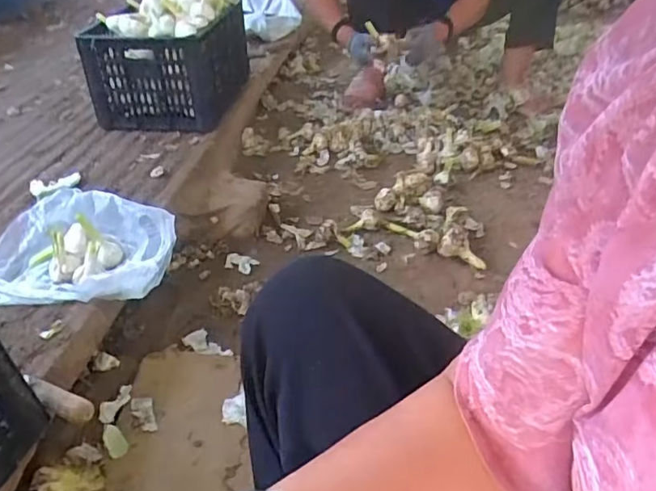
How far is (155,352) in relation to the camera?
85.8 cm

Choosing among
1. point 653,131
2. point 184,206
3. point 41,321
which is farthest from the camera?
point 184,206

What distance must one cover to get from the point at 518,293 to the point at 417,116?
1.244 meters

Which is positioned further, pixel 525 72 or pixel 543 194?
pixel 525 72

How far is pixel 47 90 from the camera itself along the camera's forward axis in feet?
4.756

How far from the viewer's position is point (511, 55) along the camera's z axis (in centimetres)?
156.5

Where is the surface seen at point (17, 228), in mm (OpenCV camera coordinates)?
(-513, -27, 866)

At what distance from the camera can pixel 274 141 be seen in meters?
1.384

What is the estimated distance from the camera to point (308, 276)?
38.8 centimetres

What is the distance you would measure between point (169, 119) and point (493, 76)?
0.998 meters

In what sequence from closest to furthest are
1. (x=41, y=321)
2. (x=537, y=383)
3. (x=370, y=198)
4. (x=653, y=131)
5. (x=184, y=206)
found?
1. (x=653, y=131)
2. (x=537, y=383)
3. (x=41, y=321)
4. (x=184, y=206)
5. (x=370, y=198)

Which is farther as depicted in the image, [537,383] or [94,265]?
[94,265]

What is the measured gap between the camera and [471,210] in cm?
113.7

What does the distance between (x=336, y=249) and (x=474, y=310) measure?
0.986ft

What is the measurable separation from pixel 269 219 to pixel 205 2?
0.566m

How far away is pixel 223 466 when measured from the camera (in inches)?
27.87

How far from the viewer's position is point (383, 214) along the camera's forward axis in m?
1.128

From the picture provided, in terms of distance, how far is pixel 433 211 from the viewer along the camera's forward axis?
3.727 feet

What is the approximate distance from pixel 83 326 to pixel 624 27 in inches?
28.91

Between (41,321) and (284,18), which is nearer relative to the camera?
(41,321)

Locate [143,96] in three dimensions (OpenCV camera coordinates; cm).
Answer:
(-42.8, -34.6, 122.6)

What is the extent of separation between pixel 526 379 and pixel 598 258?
0.076 metres

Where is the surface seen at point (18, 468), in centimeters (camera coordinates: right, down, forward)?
(-34.9, 25.2, 58.8)
